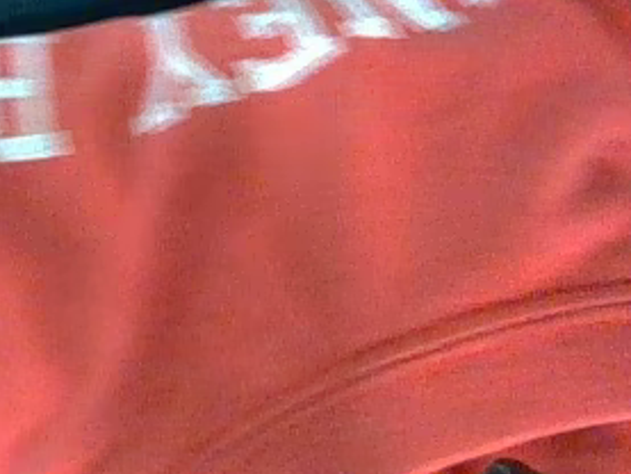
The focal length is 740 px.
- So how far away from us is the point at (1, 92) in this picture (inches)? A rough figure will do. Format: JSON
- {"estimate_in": 7}
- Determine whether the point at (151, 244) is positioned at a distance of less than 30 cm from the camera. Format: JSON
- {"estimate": true}
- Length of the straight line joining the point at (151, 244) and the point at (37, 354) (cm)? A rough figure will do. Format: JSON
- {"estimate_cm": 3}
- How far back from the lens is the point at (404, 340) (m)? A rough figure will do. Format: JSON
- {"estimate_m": 0.15}
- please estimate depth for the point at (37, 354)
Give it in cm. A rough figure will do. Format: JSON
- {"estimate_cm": 16}
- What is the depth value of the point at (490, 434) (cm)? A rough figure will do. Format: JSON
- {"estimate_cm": 14}
